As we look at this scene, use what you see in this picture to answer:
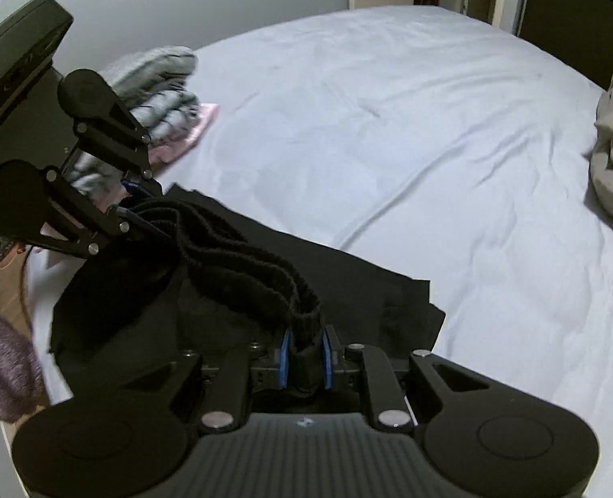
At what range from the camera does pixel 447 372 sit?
0.248 ft

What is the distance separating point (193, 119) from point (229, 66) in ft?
0.91

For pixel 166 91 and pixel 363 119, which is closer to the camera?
pixel 166 91

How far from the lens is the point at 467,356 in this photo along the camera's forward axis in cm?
20.4

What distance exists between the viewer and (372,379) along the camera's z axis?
7.3cm

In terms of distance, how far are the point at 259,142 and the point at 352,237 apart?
178 mm

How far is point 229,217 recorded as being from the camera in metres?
0.28

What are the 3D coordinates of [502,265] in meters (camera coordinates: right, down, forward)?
(0.189, 0.014, 0.245)

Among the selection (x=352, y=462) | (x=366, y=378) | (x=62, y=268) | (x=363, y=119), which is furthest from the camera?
(x=363, y=119)

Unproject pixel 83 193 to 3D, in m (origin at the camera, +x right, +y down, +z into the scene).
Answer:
(-0.232, -0.060, 0.247)

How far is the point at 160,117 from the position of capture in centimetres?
29.5

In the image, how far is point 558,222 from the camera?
0.886ft

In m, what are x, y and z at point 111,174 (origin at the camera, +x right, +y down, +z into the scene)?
(-0.210, -0.083, 0.270)

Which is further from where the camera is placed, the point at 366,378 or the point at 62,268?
the point at 62,268

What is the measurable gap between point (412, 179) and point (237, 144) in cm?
21.3

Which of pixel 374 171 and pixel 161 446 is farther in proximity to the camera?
pixel 374 171

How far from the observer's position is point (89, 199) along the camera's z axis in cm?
26.0

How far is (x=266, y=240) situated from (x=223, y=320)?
106mm

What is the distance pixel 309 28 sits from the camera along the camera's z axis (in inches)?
26.26

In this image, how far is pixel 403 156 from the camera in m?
0.33

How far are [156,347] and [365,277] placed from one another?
160 millimetres

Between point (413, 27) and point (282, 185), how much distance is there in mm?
805

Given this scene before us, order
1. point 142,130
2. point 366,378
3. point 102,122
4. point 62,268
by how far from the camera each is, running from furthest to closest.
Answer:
point 62,268, point 142,130, point 102,122, point 366,378
